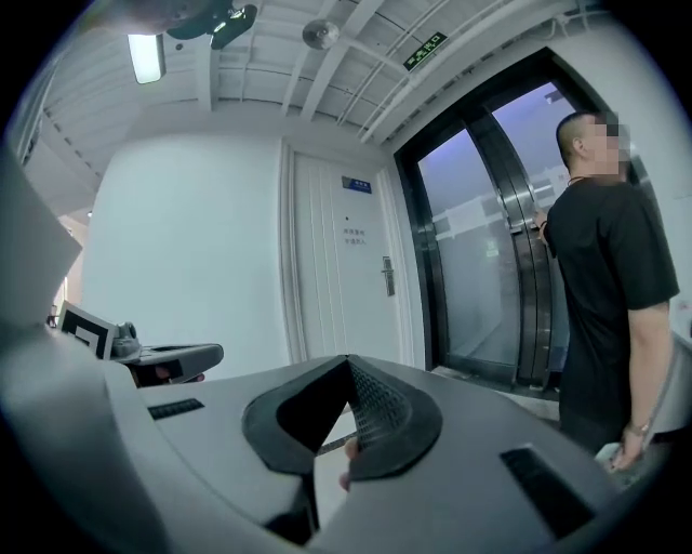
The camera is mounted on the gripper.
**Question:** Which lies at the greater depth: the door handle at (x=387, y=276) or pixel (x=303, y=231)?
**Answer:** The door handle at (x=387, y=276).

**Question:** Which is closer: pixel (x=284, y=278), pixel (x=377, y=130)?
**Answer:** Pixel (x=284, y=278).

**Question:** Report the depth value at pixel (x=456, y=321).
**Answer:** 127.5cm.

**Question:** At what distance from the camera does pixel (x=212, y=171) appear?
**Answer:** 74.7cm.

